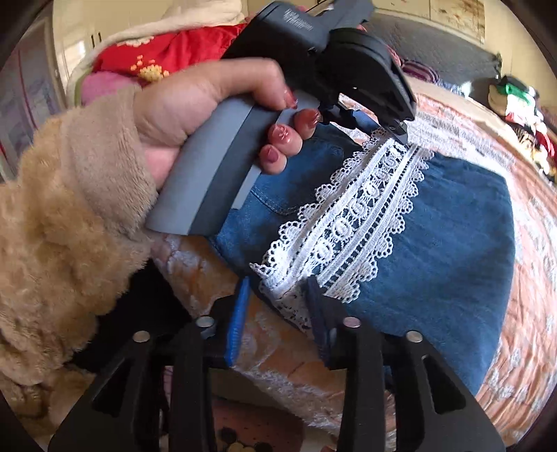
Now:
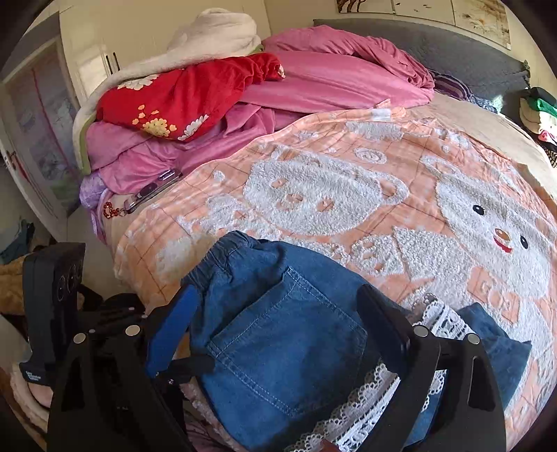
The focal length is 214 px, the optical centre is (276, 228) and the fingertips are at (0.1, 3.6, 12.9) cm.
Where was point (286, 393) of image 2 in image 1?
[275, 194]
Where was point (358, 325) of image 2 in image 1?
[334, 145]
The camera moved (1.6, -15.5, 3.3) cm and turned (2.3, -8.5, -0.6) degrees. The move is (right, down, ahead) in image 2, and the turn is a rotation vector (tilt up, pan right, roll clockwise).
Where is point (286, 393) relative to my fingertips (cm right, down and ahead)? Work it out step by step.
In image 1: (275, 194)
Lens distortion: too large to triangulate
Depth by eye ≈ 13.6 cm
Right of the camera ≈ 0.8 cm
Down from the camera ≈ 13.5 cm
Offset = (right, down, depth) - fingertips = (0.8, 13.5, 13.6) - (0.1, 3.6, 12.9) = (0.7, 9.9, 0.7) cm
Is that point where the fingertips would close? no
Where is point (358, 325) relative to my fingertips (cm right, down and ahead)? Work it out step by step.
In image 1: (334, 145)
Lens distortion: too large to triangulate
Depth by eye ≈ 15.6 cm
Right of the camera ≈ 6.9 cm
Down from the camera ≈ 8.1 cm
Offset = (right, down, depth) - fingertips = (6.9, 8.1, 15.6) - (0.1, 3.6, 12.9) = (6.8, 4.5, 2.7) cm
Is that point where the fingertips would close? no
